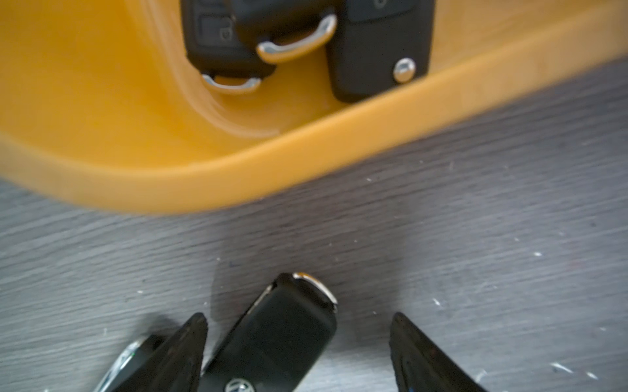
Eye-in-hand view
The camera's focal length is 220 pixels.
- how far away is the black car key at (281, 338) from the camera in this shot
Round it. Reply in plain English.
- About 0.08 meters.
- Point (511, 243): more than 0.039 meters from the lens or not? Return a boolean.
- true
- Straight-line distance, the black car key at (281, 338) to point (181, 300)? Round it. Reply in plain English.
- I'd say 0.05 meters.
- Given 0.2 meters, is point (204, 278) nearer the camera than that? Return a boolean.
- true
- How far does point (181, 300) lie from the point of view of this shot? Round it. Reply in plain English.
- Point (181, 300) sits about 0.10 meters away.
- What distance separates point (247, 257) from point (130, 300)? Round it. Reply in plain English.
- Straight line: 0.06 meters.
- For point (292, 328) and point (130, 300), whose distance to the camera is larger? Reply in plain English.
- That's point (130, 300).
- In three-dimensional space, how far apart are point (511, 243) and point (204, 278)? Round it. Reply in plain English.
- I get 0.13 meters.
